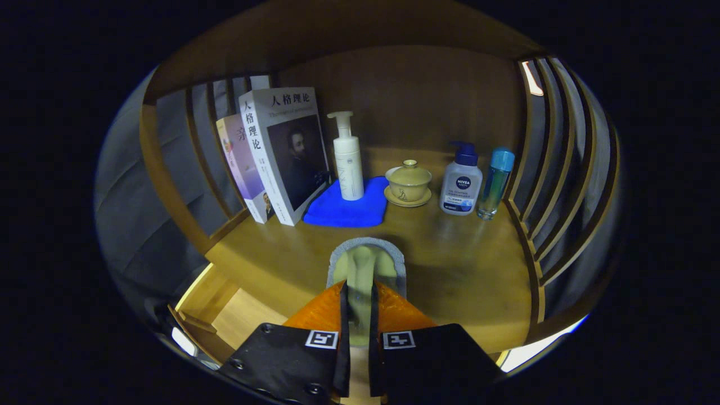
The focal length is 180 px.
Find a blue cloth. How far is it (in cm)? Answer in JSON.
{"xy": [336, 212], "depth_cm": 30.6}
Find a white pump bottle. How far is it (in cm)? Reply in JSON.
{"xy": [346, 144], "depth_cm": 28.3}
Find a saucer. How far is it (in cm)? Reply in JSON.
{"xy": [408, 204], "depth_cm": 31.6}
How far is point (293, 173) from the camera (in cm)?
29.8
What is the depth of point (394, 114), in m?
0.306
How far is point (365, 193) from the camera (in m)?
0.355
